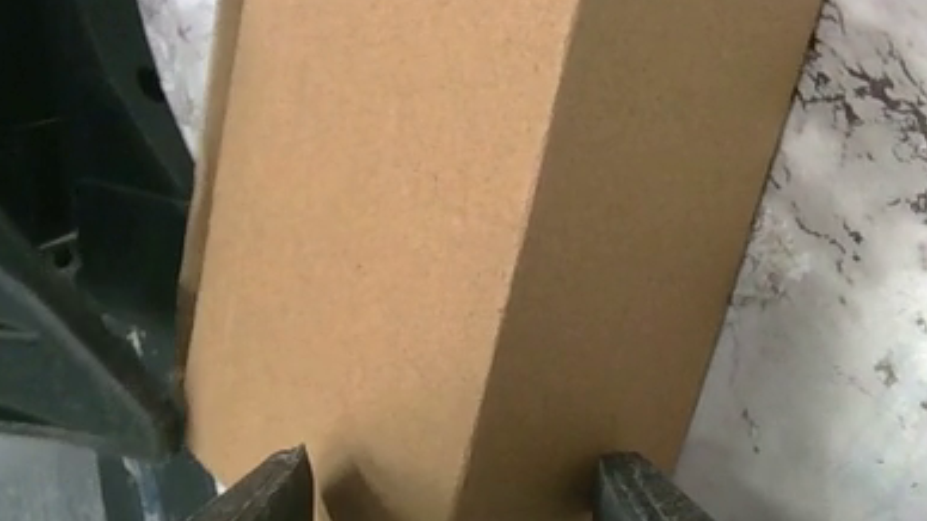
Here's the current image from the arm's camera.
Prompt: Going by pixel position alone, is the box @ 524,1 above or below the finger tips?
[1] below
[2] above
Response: [2]

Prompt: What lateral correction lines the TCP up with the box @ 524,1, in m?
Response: Right 0.011 m.

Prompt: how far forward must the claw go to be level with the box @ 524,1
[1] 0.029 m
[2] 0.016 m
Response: [1]

